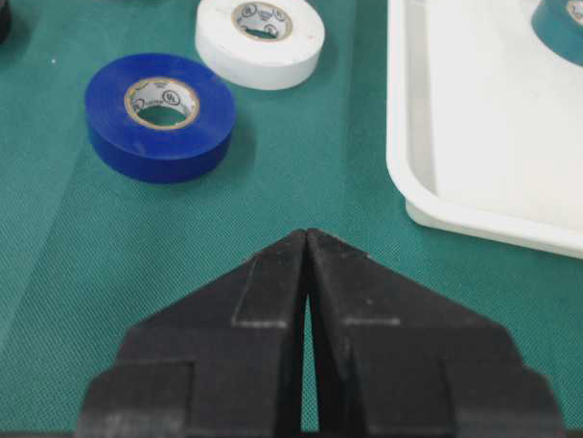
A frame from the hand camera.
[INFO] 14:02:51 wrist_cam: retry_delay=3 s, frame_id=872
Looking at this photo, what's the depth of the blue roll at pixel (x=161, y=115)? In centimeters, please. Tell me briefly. Measured from the camera, the blue roll at pixel (x=161, y=115) is 32.2 centimetres away.
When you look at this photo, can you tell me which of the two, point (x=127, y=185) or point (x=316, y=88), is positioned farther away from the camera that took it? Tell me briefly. Of point (x=127, y=185) and point (x=316, y=88), the one with the larger depth is point (x=316, y=88).
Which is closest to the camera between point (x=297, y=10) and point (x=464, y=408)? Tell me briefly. From the camera's viewpoint, the closer of point (x=297, y=10) and point (x=464, y=408) is point (x=464, y=408).
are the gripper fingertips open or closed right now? They look closed, with the tips together.
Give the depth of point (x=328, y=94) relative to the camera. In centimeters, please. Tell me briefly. The z-distance from the camera to point (x=328, y=94) is 35.8 centimetres.
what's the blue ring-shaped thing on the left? It's a roll of blue tape.
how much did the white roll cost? Can't tell from a photo.
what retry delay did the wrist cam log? The logged retry delay is 3 s.
